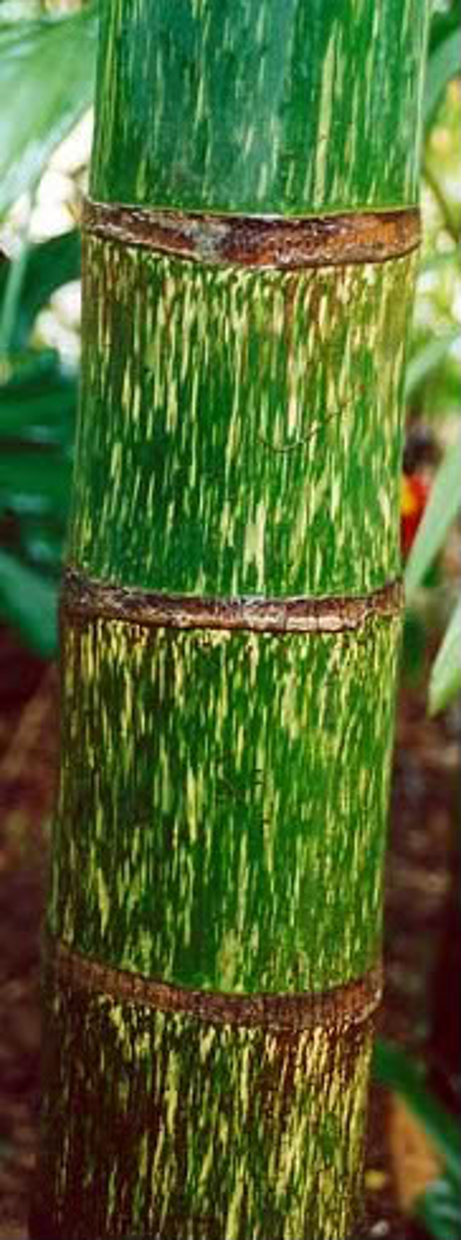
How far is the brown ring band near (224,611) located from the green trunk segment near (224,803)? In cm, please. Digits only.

4.8

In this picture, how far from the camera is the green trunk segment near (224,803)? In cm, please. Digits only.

76.0

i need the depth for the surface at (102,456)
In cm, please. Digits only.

75.5

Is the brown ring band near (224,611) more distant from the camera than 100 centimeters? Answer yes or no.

No

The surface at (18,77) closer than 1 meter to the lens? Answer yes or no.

Yes

